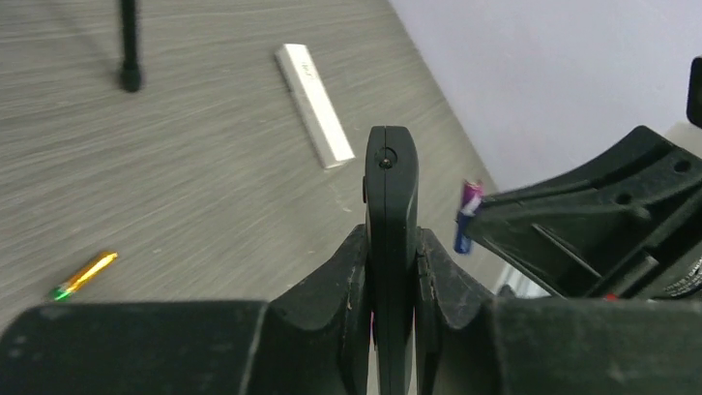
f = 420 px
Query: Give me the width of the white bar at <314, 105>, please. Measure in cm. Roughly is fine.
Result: 4 cm
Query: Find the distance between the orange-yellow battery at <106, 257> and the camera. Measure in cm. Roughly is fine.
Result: 29 cm
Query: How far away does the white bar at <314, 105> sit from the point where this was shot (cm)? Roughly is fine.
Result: 49 cm
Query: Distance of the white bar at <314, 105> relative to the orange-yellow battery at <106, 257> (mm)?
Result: 264 mm
